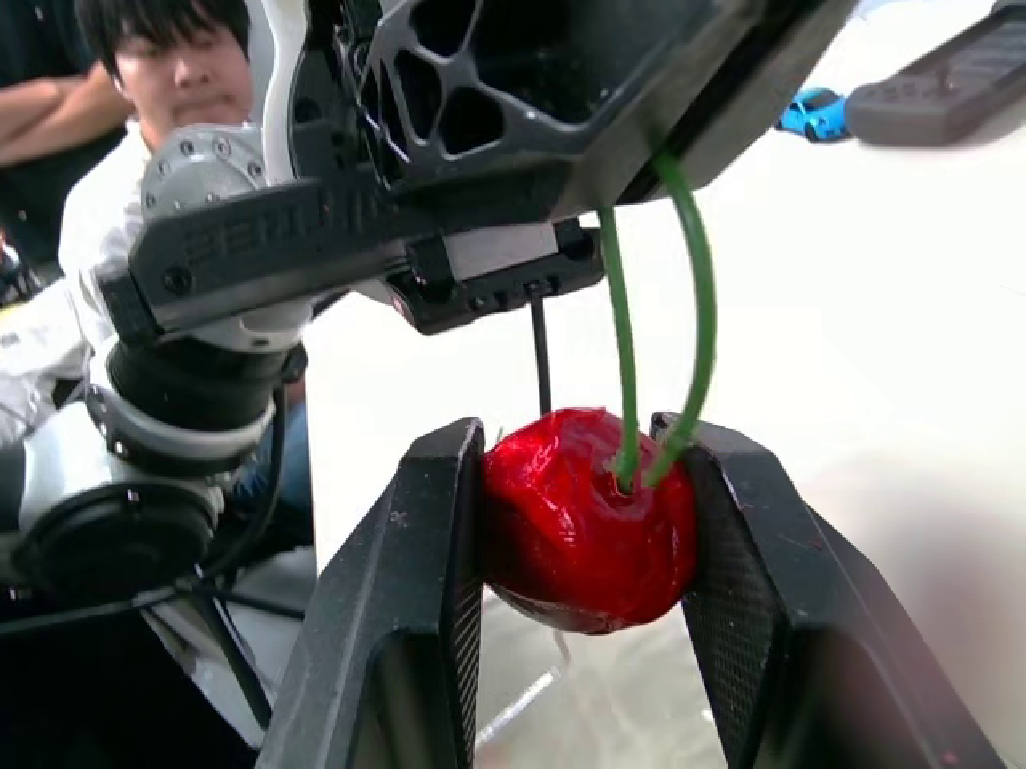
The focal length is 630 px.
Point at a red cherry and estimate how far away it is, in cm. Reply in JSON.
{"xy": [593, 559], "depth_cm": 7.1}
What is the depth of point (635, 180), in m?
0.066
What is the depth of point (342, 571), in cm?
6.3
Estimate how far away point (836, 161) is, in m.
0.502
